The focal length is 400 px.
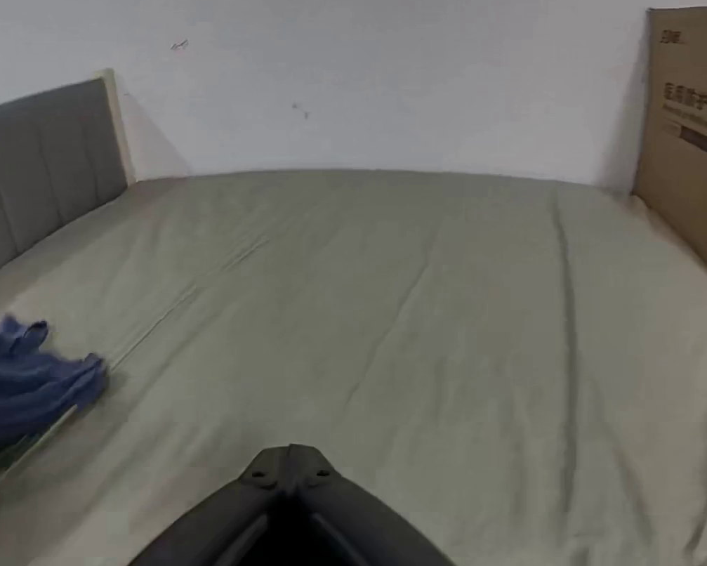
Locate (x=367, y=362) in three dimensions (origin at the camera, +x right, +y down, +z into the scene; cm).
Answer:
(1.6, 8.3, 41.2)

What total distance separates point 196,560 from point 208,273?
0.56 meters

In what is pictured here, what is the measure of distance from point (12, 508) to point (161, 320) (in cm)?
30.1

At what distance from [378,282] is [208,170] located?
80.6 centimetres

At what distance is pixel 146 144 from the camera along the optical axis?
1.08m

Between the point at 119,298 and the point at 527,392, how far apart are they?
553 mm

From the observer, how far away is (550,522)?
0.25 metres

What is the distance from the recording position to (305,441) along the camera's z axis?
0.33 metres

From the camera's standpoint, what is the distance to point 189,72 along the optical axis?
955mm

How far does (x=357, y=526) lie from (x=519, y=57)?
105.7 cm

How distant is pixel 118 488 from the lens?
10.62 inches

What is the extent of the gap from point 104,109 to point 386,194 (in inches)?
34.01

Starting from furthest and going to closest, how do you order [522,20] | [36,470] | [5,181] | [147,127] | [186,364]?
[147,127], [522,20], [5,181], [186,364], [36,470]

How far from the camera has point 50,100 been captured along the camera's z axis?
29.31 inches

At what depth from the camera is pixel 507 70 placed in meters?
0.86

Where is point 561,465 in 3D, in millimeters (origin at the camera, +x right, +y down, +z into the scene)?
(184, 153, 294)

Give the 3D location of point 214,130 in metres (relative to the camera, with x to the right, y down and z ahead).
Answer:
(-0.387, -0.442, 1.043)

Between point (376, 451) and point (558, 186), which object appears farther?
point (558, 186)

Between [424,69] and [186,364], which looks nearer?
[186,364]

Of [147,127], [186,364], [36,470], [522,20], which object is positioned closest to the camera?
[36,470]

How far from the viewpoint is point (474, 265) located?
0.58 m

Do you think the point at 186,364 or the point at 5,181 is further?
the point at 5,181

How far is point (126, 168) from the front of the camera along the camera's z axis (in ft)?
3.55
